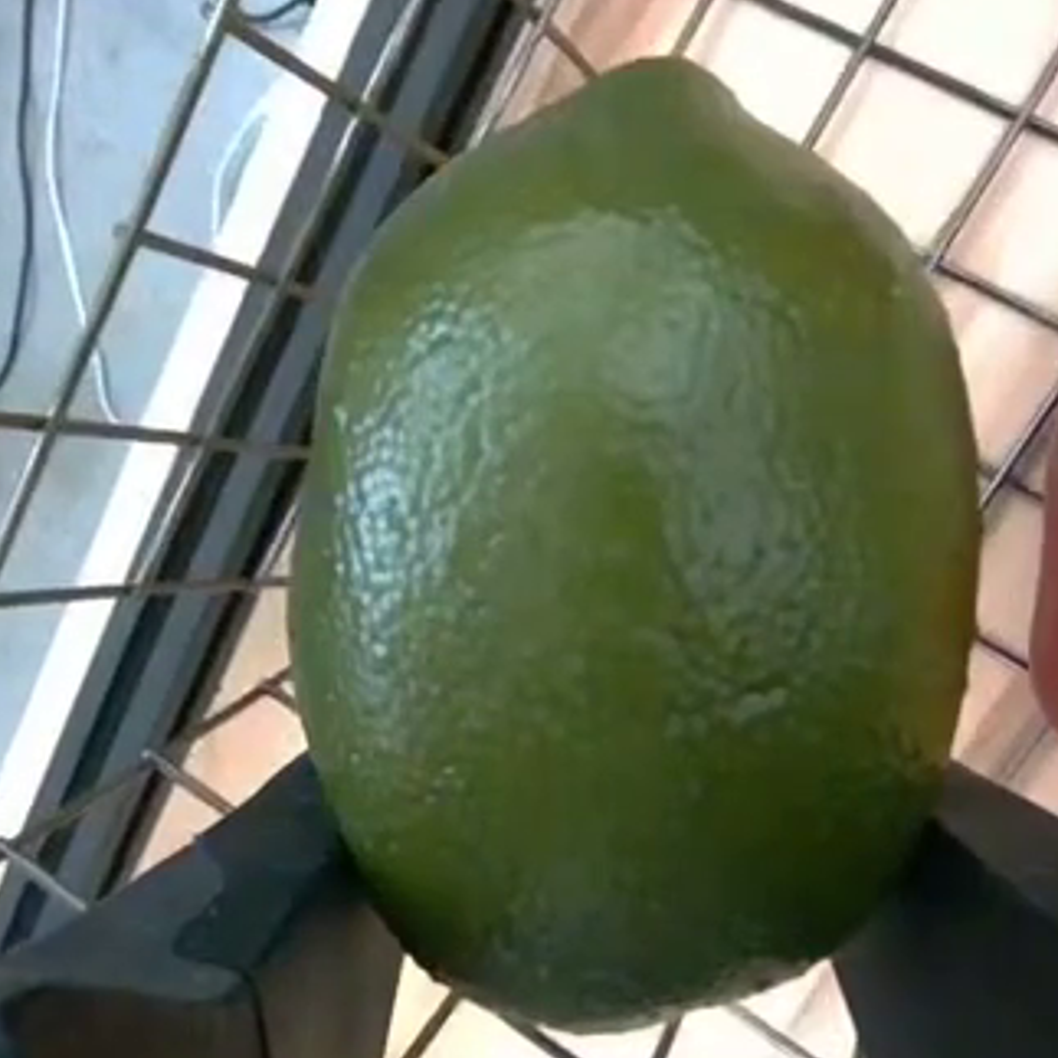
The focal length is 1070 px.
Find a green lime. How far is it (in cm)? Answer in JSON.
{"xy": [637, 542], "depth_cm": 6.5}
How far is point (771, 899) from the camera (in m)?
0.071
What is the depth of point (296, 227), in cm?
19.3
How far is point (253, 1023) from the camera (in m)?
0.058
